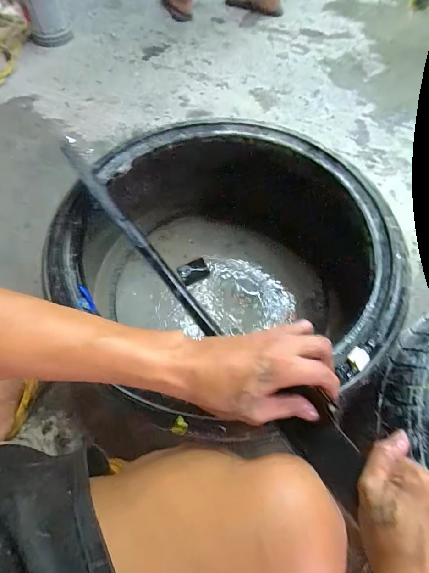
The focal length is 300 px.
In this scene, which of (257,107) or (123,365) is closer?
(123,365)

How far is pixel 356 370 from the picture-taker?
417 millimetres

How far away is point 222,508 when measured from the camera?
0.709 feet

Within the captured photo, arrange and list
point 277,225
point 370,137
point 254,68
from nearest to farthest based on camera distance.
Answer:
point 277,225, point 370,137, point 254,68

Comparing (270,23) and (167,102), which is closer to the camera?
(167,102)

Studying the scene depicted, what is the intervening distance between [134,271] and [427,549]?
0.682m

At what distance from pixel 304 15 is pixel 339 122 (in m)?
0.789

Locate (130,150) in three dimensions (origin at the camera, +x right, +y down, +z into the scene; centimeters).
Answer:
(-16.7, -27.0, 60.7)

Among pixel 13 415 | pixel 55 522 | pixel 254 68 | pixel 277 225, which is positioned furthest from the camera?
pixel 254 68

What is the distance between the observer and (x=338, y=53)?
1316 mm

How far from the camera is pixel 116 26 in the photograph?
150.5 centimetres

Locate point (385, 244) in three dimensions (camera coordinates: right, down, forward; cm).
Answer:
(29.2, -7.2, 52.1)

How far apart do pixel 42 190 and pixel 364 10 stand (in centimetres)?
171.0

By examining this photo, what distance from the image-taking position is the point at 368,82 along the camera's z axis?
1.184m

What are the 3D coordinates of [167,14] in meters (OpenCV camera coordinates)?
(-0.227, -1.297, 1.456)

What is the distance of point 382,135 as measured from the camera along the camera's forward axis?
3.440ft

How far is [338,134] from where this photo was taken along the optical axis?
1059 millimetres

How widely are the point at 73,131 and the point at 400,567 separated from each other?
4.111 ft

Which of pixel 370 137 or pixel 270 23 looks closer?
pixel 370 137

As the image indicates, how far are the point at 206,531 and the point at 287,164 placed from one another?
2.256 feet

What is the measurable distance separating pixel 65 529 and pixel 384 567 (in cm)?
25.2

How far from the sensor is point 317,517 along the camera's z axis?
0.706 ft

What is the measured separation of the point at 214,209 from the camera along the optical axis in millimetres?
811
